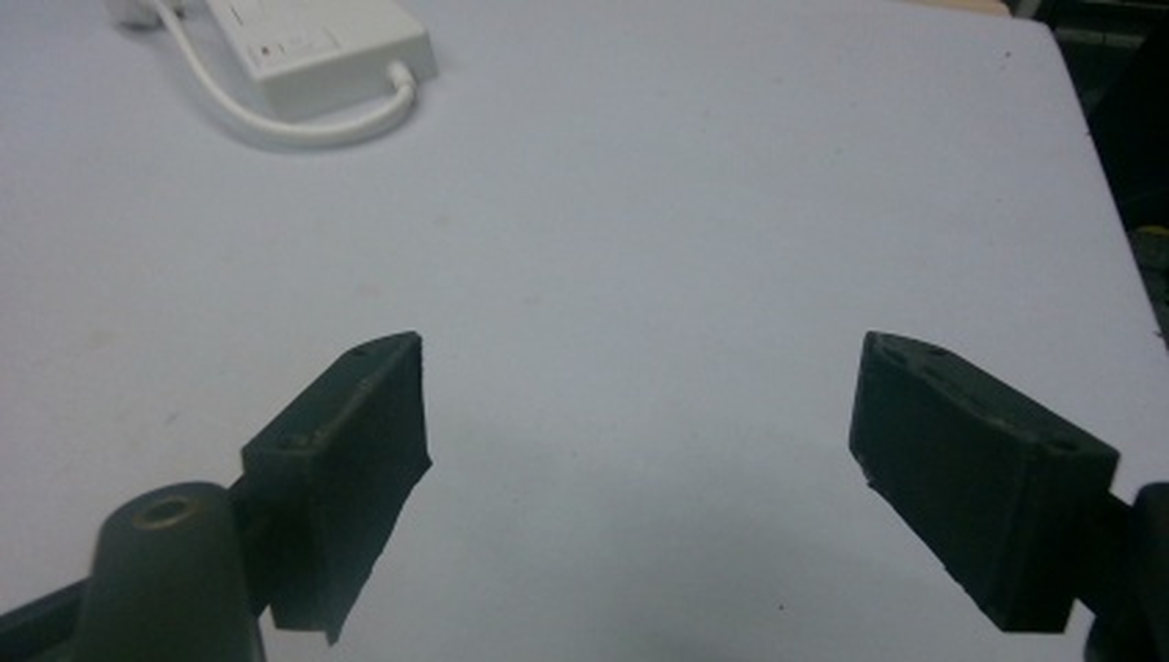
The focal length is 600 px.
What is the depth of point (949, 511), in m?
0.076
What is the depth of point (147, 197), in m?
0.251
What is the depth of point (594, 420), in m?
0.176
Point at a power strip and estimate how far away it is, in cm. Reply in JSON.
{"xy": [318, 48], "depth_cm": 28.2}
